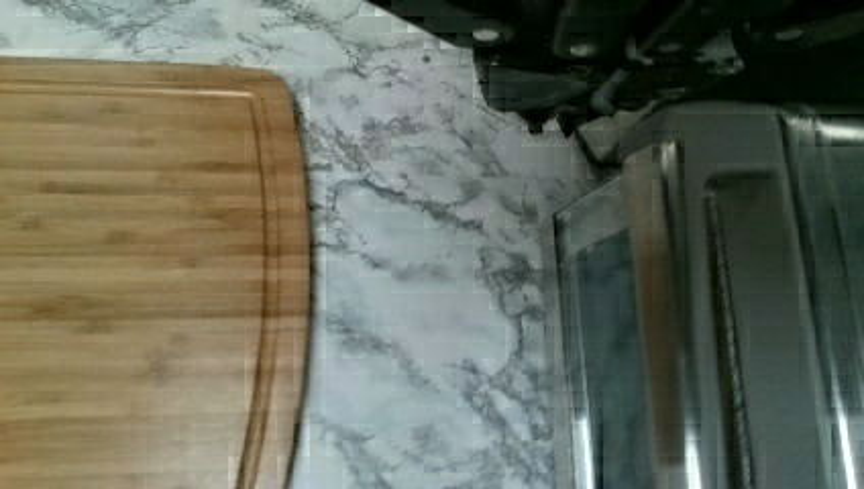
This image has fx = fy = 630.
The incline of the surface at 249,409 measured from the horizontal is 1°.
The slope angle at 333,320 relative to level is 0°.
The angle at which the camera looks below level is 73°.
